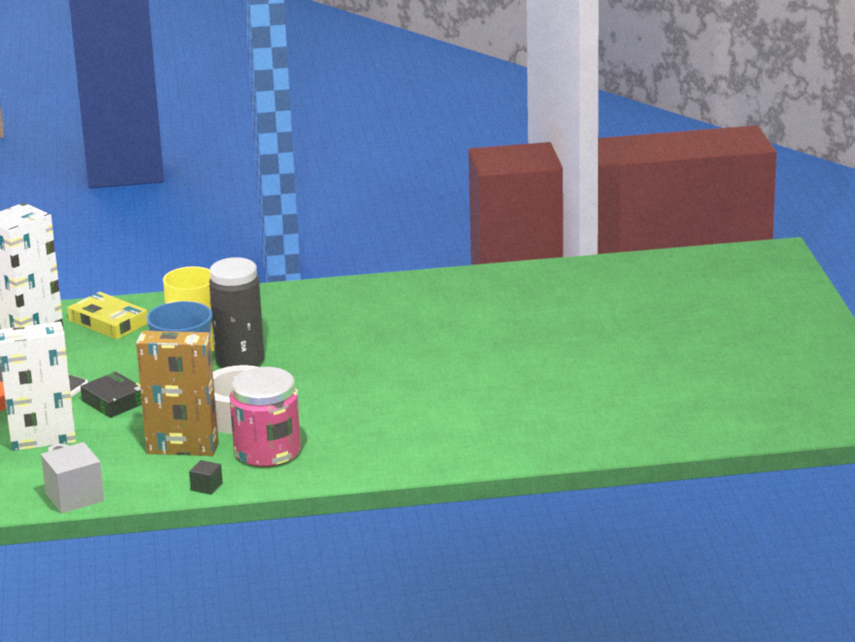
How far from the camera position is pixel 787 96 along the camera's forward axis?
546.8 cm

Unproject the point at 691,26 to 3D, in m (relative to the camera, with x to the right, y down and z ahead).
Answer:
(0.631, -0.704, 5.602)

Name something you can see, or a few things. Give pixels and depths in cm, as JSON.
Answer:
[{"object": "block", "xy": [205, 476], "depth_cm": 297.3}, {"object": "jar", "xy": [236, 313], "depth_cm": 323.2}]

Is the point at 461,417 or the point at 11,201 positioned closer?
the point at 461,417

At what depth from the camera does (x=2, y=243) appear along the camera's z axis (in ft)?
10.73

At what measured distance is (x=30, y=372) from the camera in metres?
3.05

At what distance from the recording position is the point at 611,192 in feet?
15.37

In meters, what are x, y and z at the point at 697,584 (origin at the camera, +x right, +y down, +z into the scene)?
(0.447, 0.436, 3.887)

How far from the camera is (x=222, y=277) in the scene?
3.21 metres

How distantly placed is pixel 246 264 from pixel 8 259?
0.34m

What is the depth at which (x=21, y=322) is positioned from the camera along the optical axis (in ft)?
10.87

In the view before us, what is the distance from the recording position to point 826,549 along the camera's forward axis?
13.024 feet

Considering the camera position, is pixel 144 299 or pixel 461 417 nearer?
pixel 461 417

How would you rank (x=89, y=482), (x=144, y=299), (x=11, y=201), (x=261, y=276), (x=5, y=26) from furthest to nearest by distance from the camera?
(x=5, y=26) → (x=11, y=201) → (x=261, y=276) → (x=144, y=299) → (x=89, y=482)

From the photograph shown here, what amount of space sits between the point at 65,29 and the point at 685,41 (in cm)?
179.0

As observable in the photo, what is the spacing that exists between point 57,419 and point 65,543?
1.01 meters

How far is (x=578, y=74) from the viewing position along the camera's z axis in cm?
439.0

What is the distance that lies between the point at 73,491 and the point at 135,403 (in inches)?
10.52
